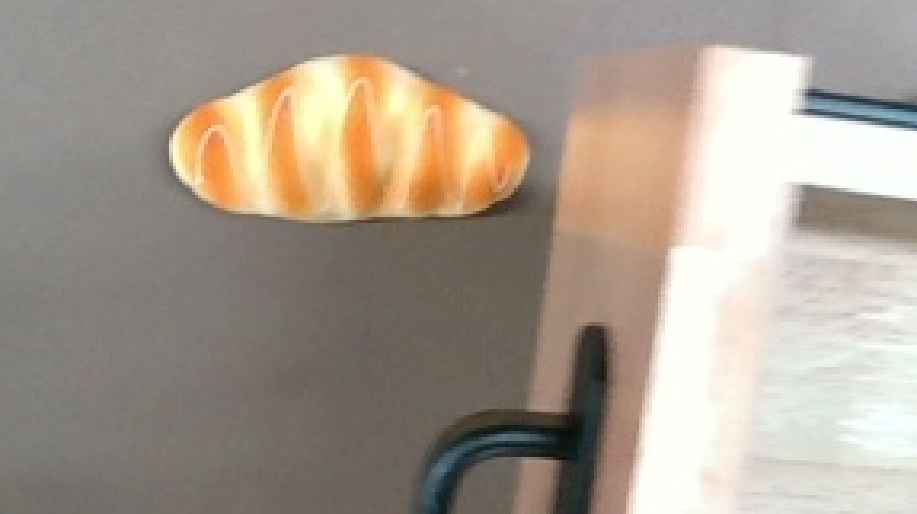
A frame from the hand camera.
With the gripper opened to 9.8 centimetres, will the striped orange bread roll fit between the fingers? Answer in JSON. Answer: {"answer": true}
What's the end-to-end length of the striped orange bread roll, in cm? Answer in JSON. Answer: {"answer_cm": 13.3}
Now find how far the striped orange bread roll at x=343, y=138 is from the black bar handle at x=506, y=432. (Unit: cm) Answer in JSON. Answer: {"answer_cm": 23.7}
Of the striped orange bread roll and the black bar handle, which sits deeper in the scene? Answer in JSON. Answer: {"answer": "striped orange bread roll"}
